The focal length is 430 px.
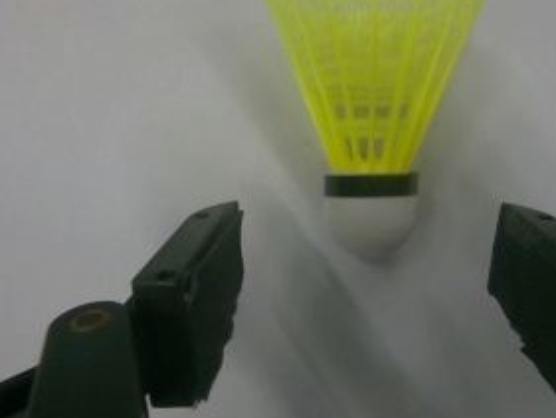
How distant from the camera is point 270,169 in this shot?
0.141 metres

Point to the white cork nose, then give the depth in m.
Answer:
[370,226], 0.113 m

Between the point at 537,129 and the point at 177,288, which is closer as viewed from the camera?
the point at 177,288

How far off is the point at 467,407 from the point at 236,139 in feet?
0.363

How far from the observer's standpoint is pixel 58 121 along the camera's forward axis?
0.147 meters

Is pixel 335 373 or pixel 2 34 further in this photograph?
pixel 2 34

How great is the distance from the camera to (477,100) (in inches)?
5.66

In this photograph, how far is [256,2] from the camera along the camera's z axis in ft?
0.505

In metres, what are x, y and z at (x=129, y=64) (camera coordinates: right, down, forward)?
(-0.049, -0.049, 0.151)

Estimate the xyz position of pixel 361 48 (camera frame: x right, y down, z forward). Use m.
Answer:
(0.021, -0.040, 0.105)

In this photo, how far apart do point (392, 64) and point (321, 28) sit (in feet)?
0.066

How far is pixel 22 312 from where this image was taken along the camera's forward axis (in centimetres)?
13.6

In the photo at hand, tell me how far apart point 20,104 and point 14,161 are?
20 millimetres

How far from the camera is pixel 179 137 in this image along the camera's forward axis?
14.5 cm

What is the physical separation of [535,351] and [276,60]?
0.117 meters

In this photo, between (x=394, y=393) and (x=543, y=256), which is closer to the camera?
(x=543, y=256)

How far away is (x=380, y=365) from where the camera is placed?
0.128m

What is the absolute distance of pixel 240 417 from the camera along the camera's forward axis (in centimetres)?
12.7
